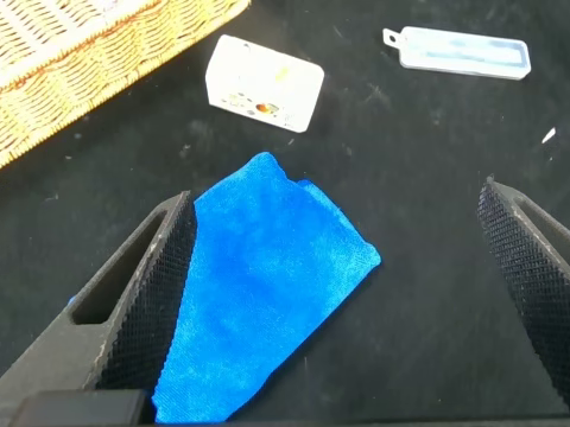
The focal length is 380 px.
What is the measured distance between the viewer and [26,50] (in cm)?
23.6

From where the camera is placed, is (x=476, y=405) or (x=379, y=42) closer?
(x=476, y=405)

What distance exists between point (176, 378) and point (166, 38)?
0.241 m

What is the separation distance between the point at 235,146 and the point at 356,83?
0.120 meters

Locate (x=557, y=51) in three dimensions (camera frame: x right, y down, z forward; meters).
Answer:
(0.275, -0.164, 0.368)

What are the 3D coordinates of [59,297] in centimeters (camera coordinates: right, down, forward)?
(-14.8, 5.5, 25.9)

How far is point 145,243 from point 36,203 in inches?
8.71

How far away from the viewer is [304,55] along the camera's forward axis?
330 mm

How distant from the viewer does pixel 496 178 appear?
318 mm

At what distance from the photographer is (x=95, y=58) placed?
260 millimetres

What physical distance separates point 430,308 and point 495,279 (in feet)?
0.203

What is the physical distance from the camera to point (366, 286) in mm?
281

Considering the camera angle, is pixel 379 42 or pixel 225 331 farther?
pixel 379 42

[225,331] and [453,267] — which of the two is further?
[453,267]

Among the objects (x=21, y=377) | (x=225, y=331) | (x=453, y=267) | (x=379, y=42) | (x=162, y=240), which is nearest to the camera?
(x=21, y=377)

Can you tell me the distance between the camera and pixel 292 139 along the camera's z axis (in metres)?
0.307

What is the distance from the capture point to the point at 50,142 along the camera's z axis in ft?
0.942

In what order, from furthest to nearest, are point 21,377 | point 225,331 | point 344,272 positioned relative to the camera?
point 344,272 → point 225,331 → point 21,377

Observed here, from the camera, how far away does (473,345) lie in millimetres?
277

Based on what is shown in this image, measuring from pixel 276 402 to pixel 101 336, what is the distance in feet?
0.682

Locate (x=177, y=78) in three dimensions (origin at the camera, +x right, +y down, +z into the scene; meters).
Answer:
(-0.086, -0.108, 0.312)

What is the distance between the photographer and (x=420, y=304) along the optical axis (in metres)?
0.281

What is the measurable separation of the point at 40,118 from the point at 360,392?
0.943 ft
